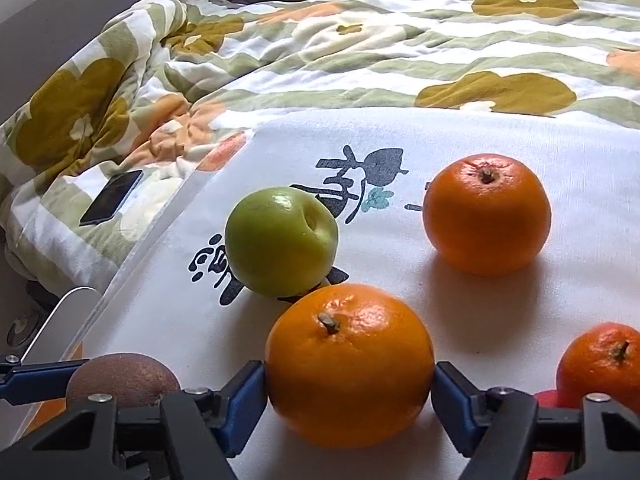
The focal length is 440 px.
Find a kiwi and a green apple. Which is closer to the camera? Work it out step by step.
Kiwi: at (137, 380), depth ≈ 16.3 cm
Green apple: at (281, 236), depth ≈ 19.0 cm
Compare the depths: 16.3 < 19.0
Answer: kiwi
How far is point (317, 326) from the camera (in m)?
0.127
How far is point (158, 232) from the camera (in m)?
0.267
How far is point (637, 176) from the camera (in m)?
0.213
